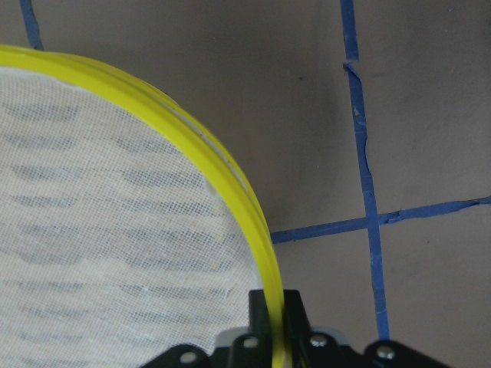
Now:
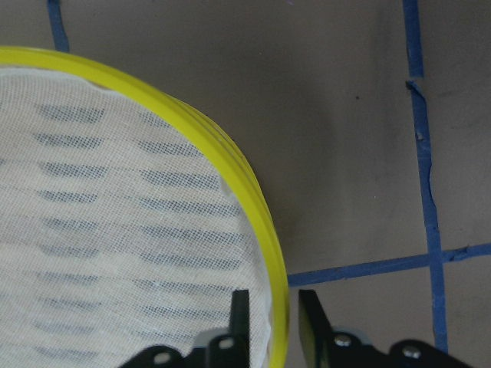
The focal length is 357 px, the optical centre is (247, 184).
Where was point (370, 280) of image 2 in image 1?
[315, 241]
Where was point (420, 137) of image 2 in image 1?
[357, 113]
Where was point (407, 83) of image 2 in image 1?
[344, 65]
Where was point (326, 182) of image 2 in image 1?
[275, 154]
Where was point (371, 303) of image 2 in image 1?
[317, 262]
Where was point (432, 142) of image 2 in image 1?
[367, 118]
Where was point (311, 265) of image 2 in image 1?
hidden
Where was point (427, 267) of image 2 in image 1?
[365, 229]
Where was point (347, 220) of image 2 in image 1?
[294, 188]
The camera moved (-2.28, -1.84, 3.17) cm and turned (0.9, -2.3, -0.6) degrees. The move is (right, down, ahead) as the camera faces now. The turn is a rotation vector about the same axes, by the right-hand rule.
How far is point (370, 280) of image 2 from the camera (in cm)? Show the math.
In image 1: (315, 241)
Lens distortion: small
With the camera's turn undone = (315, 241) rotated by (-0.9, 2.3, 0.6) degrees = (330, 248)
Parallax in x = 330 − 370 = -40 px
Pixels from centre = 330 − 247 = 83 px
Depth = (focal length × move right − pixels from centre × move ahead) / parallax = (357 × (-2.28) − 83 × 3.17) / (-40) = (-813.96 − 263.11) / (-40) = -1077.07 / (-40) = 26.9 cm
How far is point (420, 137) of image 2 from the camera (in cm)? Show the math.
In image 1: (357, 113)
Lens distortion: small
With the camera's turn undone = (357, 113) rotated by (-0.9, 2.3, 0.6) degrees = (373, 119)
Parallax in x = 373 − 420 = -47 px
Pixels from centre = 373 − 247 = 126 px
Depth = (focal length × move right − pixels from centre × move ahead) / parallax = (357 × (-2.28) − 126 × 3.17) / (-47) = (-813.96 − 399.42) / (-47) = -1213.38 / (-47) = 25.8 cm
